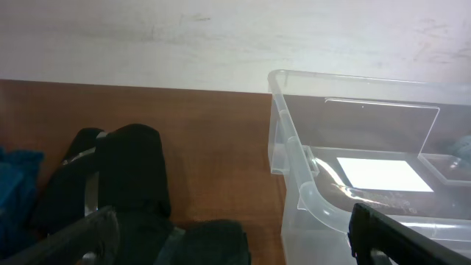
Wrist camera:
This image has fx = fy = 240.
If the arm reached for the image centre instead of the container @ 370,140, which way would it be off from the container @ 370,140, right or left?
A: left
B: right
A: left
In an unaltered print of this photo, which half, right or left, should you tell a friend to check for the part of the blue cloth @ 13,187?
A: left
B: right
A: left
